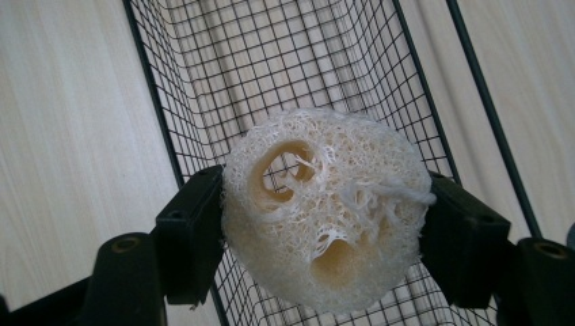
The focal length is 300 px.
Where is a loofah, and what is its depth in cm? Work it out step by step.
Pixel: (322, 235)
Endpoints: (223, 181), (418, 235)
Size in pixels = sqrt((418 - 223)^2 + (235 - 181)^2) = 202 px
Actual size: about 5.3 cm
Distance from the camera = focal length * actual size / size in pixels = 300 * 5.3 / 202 = 7.9 cm
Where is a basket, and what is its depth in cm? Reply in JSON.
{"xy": [246, 60], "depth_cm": 24.3}
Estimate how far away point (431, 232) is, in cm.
7.8
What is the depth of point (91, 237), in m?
0.23
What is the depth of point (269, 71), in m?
0.24
